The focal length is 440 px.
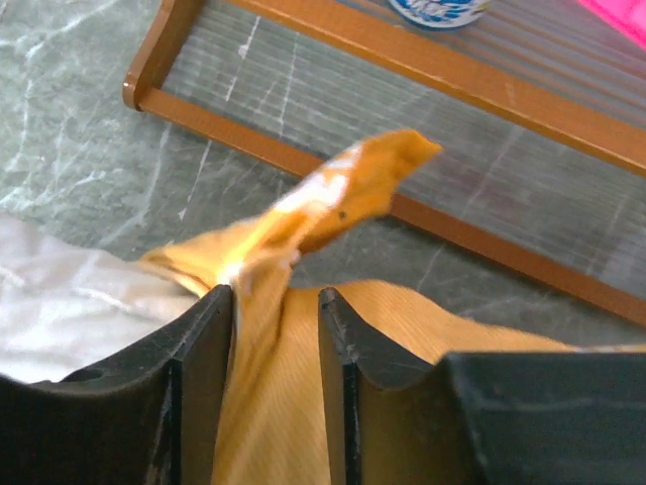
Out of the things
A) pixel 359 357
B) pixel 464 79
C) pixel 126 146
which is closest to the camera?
pixel 359 357

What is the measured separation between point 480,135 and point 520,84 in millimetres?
167

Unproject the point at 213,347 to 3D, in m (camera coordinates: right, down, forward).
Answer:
(-0.029, 0.027, 0.113)

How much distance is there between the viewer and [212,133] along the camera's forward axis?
0.353m

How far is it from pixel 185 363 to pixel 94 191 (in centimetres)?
33.5

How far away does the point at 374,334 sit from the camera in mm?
98

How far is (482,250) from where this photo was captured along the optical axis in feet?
1.199

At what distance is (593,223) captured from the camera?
0.395 m

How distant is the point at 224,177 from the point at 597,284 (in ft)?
1.051

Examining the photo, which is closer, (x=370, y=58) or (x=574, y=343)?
(x=370, y=58)

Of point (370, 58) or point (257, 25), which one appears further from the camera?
point (257, 25)

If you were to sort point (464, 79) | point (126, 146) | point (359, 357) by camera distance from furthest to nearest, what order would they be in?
point (126, 146), point (464, 79), point (359, 357)

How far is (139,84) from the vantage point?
34.1 cm

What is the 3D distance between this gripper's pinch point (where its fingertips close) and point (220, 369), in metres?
0.033

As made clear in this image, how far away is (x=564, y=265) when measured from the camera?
0.388m

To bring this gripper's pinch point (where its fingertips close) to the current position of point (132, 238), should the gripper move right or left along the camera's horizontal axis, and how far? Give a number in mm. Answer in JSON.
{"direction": "left", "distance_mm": 147}

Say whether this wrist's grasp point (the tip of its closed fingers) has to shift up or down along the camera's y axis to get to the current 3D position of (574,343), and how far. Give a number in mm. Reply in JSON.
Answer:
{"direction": "down", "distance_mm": 67}

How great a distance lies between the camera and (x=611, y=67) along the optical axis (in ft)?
0.793

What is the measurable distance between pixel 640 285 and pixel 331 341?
39.6 centimetres

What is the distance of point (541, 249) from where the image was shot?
38.9 cm

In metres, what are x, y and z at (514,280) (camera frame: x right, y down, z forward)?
(0.163, 0.032, 0.385)

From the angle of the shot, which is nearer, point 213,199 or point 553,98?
point 553,98

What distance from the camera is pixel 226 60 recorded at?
0.383 metres

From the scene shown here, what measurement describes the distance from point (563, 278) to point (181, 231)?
0.318 m

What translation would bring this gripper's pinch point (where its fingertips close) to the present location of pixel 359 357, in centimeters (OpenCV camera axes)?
(2.3, 0.4, -6.4)

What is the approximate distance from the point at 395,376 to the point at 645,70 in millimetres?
259

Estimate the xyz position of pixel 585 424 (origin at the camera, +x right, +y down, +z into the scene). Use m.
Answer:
(0.019, 0.013, 0.032)
